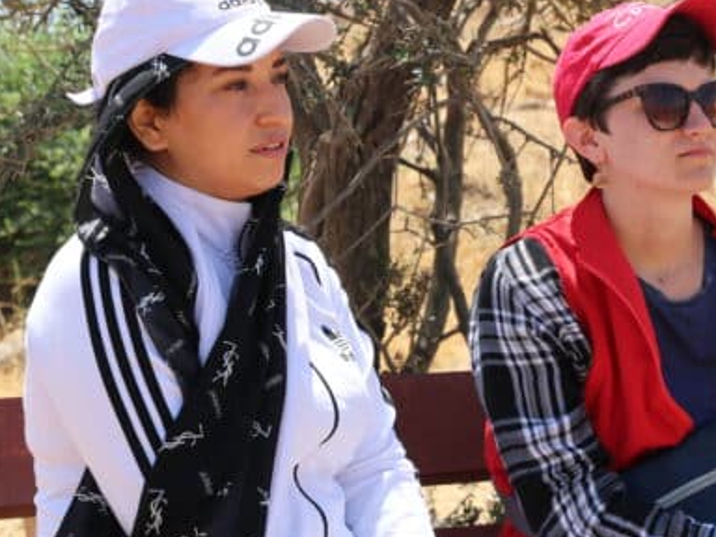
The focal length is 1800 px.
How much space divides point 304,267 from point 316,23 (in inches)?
15.9

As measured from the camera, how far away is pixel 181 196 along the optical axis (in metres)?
2.82

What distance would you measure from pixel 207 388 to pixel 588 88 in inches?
39.1

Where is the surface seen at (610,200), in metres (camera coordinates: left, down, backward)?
(-0.45, -0.12, -3.23)

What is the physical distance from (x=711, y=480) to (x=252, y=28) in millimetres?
1115

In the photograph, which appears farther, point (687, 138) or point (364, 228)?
point (364, 228)

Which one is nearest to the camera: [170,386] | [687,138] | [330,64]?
[170,386]

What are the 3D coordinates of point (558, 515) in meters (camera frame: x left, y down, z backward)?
(-0.34, 0.42, -3.04)

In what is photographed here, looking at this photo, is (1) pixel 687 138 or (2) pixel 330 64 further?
(2) pixel 330 64

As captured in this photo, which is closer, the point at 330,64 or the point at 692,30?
the point at 692,30

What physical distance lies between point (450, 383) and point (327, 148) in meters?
1.30

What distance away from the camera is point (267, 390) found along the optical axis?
8.84 feet

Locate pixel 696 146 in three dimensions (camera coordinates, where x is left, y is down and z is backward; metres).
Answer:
(-0.59, -0.21, -3.12)

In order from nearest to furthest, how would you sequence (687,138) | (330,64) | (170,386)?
(170,386)
(687,138)
(330,64)

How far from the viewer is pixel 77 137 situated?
10789 mm

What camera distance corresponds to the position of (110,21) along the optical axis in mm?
2758

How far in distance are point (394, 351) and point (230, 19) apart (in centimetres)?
349

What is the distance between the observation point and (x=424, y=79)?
4.56m

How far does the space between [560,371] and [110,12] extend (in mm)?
967

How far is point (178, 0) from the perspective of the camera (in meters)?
2.72

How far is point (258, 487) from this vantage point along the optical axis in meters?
2.65

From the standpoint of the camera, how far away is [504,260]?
317 cm

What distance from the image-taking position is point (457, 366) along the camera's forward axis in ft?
28.3
